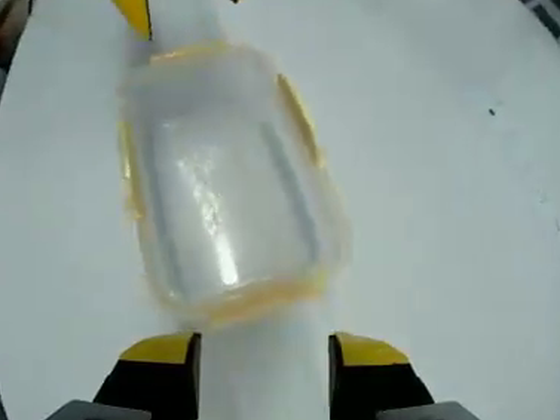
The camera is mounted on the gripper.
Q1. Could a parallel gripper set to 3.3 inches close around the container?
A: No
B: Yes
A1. A

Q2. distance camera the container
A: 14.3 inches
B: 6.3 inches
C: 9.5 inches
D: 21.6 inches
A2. C

